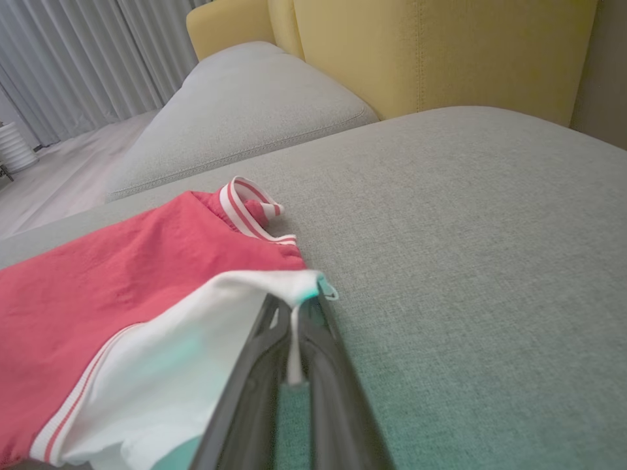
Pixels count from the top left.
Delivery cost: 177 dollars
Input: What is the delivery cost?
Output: 177 dollars
Input: Find the real distance, not the image one, between the yellow backrest near [428, 46] and the surface at [34, 265].
Output: 0.562 m
Input: Depth-wise, the yellow backrest near [428, 46] or the striped collar near [248, 209]: which comes first?
Output: the striped collar
Input: For the surface at [572, 164] and the surface at [81, 89], whose distance to the camera is larger?
Output: the surface at [81, 89]
Input: Depth ordering question: the surface at [309, 37] in front of the surface at [34, 265] relative to the camera?
Output: no
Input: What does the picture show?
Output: A gripper pinches the white part of a red and white garment lying on a grey seat with a yellow back.
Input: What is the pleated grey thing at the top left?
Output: It looks like a grey curtain.
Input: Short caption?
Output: Gripper holding clothing on a sofa
